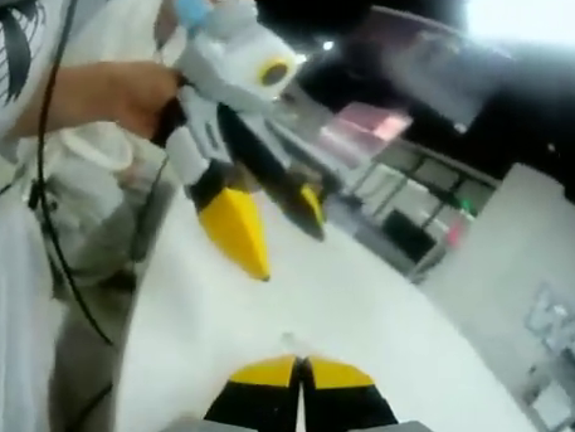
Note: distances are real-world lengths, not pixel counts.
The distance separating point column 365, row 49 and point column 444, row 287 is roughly 3.18 meters.
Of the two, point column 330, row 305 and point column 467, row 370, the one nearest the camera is point column 330, row 305.
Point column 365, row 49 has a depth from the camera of 0.75 meters.
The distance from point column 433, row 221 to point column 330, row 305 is 4.02 meters.
